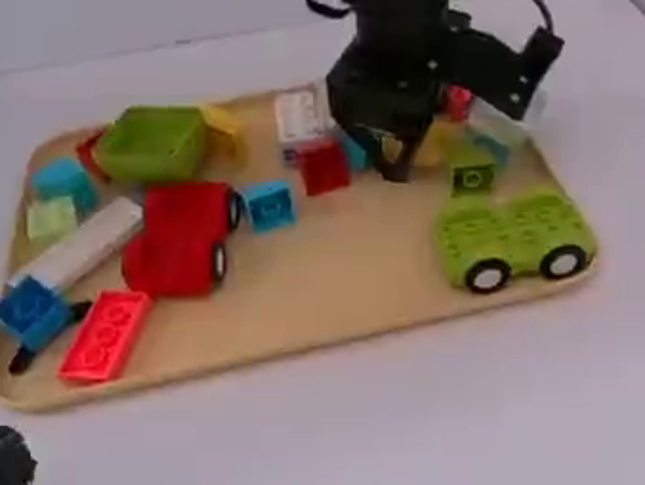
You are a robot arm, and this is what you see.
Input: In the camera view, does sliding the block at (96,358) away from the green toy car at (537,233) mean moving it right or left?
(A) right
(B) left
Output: B
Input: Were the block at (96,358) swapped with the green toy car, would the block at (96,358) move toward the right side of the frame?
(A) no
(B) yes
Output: B
